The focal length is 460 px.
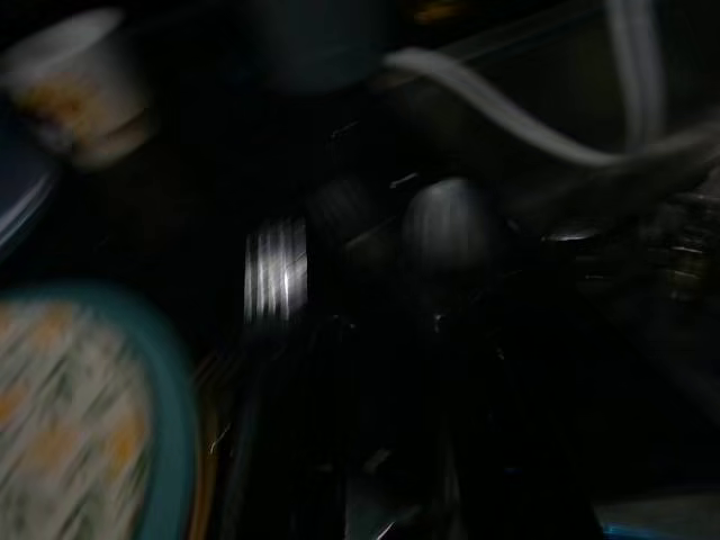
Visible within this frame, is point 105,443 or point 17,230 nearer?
point 105,443

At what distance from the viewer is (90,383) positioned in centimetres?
18.4

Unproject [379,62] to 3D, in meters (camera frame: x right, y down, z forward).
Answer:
(0.013, -0.170, 0.376)

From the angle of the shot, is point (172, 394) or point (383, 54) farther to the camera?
point (383, 54)

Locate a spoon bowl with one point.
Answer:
[450,224]

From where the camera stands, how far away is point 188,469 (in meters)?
0.156

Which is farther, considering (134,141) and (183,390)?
(134,141)

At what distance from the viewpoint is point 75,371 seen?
189mm

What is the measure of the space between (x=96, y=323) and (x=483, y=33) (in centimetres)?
39.1

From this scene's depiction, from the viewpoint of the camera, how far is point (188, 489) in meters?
0.152

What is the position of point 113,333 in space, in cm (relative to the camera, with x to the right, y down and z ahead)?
(-11.0, 2.8, 20.0)

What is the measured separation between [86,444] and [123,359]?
35 mm

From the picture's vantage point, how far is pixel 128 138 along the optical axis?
0.344 meters

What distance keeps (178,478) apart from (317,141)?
240 millimetres

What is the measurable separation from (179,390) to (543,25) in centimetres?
43.3

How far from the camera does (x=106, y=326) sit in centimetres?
20.3

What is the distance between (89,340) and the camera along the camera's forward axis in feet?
0.655

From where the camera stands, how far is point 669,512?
15.5 cm
